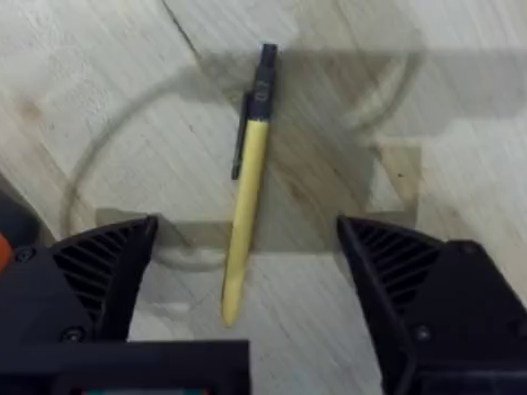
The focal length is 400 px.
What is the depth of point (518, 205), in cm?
20.4
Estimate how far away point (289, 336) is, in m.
0.23
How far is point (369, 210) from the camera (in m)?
0.21
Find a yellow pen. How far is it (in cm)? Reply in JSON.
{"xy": [253, 135], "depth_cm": 18.8}
